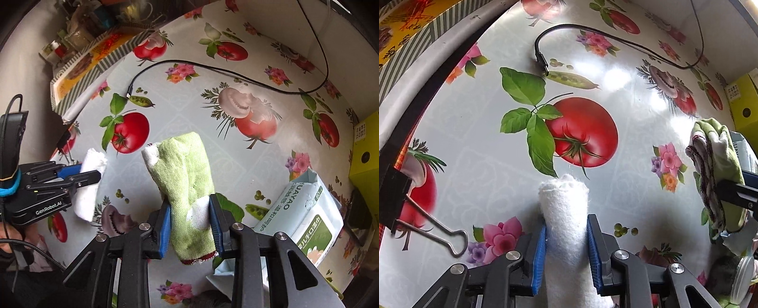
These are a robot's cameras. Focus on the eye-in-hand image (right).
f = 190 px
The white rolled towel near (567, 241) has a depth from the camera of 96 mm.
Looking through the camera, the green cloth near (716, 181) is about 122 mm away.
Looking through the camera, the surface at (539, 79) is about 166 mm away.
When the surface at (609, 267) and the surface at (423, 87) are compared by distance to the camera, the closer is the surface at (609, 267).
